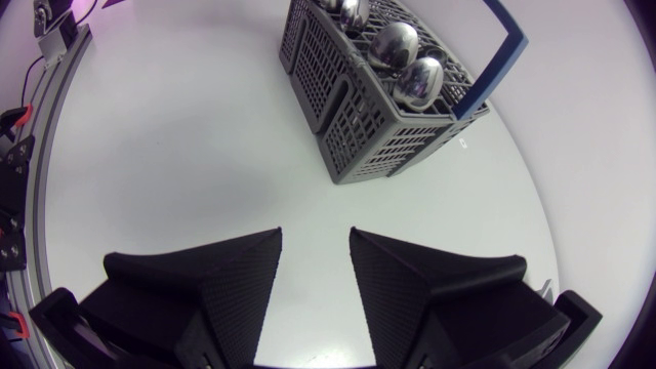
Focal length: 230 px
Input: Camera-to-spot at column 319, row 13 range? Measure in mm.
Output: 175 millimetres or so.
Input: How far is it from the spot at column 253, row 72 over to the spot at column 322, row 71? Measure in mm.
Output: roughly 119 millimetres
Input: If I'm looking through this camera, how far away is the spot at column 349, row 123? Measure in mm.
Output: Roughly 190 millimetres from the viewpoint.
Input: I'm trying to figure out if the spot at column 337, row 131 or the spot at column 253, row 72 is closer to the camera. Which?
Output: the spot at column 337, row 131
Input: The spot at column 477, row 211 is how far from the camera? Measure in mm.
Output: Around 287 millimetres.
Input: Guess how far the spot at column 322, row 71 is from the lens. Measure in mm.
Output: The depth is 206 millimetres.
